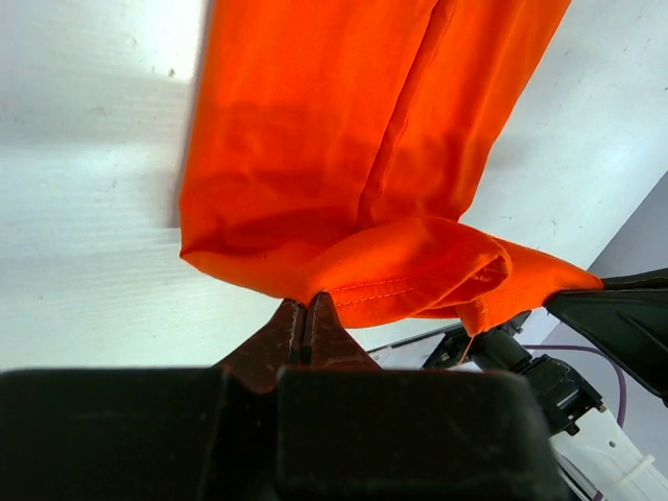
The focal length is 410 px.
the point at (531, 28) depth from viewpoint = 244 millimetres
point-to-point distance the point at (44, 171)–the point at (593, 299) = 274 millimetres
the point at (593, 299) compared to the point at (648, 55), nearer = The point at (593, 299)
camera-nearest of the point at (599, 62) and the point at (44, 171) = The point at (44, 171)
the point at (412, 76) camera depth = 222 millimetres
